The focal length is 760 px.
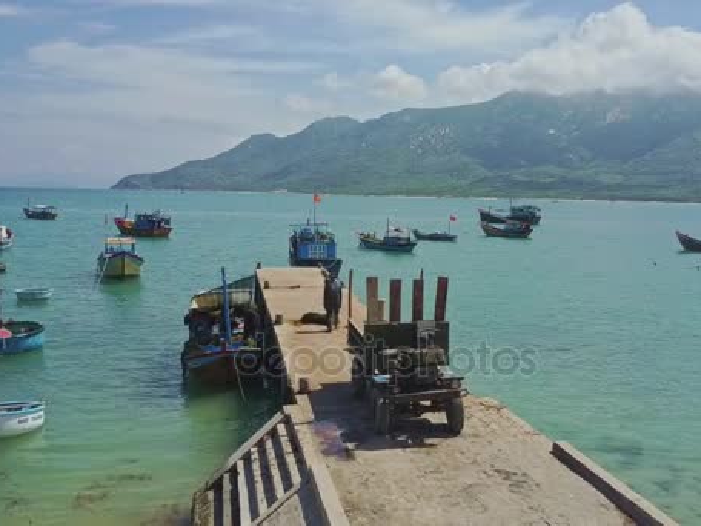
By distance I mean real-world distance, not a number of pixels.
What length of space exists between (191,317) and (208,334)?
288cm

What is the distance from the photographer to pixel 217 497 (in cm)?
1449

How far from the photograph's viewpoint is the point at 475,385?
24.2 meters

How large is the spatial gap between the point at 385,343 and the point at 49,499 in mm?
7761

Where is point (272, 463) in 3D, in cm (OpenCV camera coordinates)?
(-141, 365, 1396)

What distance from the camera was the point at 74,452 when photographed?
18813mm

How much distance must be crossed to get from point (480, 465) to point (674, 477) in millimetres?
7054

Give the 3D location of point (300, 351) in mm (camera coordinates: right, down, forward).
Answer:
(-1348, 2399, 20803)

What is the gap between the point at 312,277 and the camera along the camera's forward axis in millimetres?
35933

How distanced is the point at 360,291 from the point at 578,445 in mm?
27877

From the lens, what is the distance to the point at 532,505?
37.0 ft

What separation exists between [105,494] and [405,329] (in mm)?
7181

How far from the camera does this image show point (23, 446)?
62.6 feet

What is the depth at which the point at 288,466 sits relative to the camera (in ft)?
44.1

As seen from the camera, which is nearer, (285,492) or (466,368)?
(285,492)

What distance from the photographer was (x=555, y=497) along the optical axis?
38.0ft

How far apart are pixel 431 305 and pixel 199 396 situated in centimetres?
1797

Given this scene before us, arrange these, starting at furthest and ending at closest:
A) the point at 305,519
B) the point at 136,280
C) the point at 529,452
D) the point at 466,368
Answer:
the point at 136,280, the point at 466,368, the point at 529,452, the point at 305,519

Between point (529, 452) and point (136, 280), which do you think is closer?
point (529, 452)

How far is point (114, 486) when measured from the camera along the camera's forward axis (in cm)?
1659

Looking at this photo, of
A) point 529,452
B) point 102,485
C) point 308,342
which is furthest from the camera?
point 308,342

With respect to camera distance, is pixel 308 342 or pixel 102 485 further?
pixel 308 342

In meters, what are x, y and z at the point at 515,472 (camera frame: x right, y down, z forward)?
(2.73, 3.47, 12.51)
